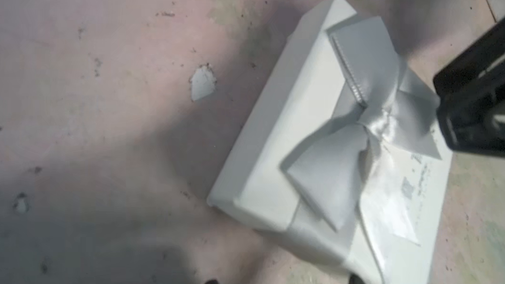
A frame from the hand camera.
Query: Should the end effector go left or right so it's aligned with the box located at (330, 151)?
Result: right
Query: How far in front of the tool tip does the box located at (330, 151) sit along the approach axis, ignoring sideways offset? Give it in cm.
Result: 1.4 centimeters
Query: wrist camera vertical offset from the gripper axis to the box located at (330, 151)
Give it in cm.
Result: 3.4 centimeters up
